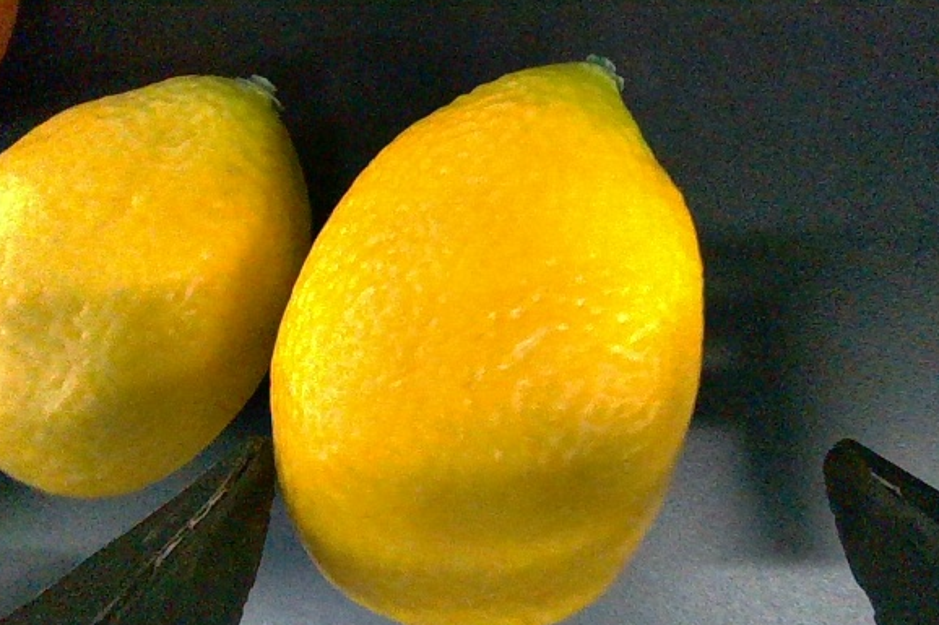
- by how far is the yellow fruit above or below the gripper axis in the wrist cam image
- up by 2.8 cm
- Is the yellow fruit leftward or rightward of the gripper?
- left
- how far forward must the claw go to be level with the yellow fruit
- 0.7 cm
